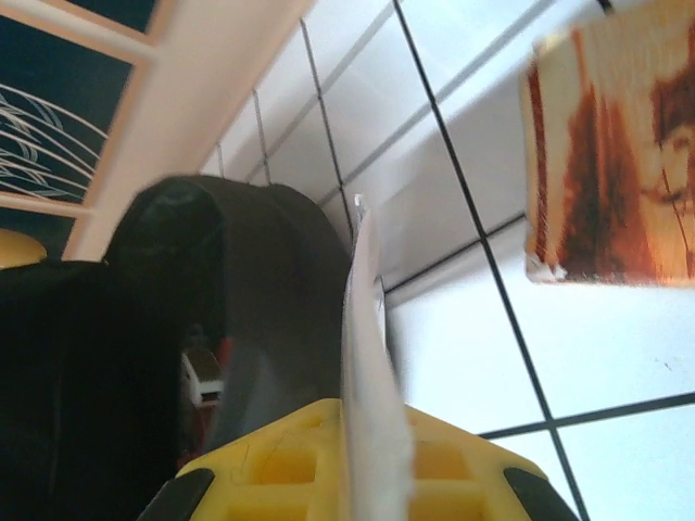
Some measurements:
Q1. farther from camera: point (397, 488) or the brown booklet at (608, 152)?
A1. brown booklet at (608, 152)

Q2. Which one's further back, point (243, 414) or point (595, 309)?
A2. point (243, 414)

Q3. How much more depth does point (298, 160) have than point (494, 54) in millimeters? Number only.
A3. 155

Q4. Work out how far point (457, 107) is from the camera's viewpoint. I need it in millimeters. Number only.
A4. 263

Q5. Is point (172, 17) in excess of 330 mm from the lens? Reply YES or NO.
A5. YES

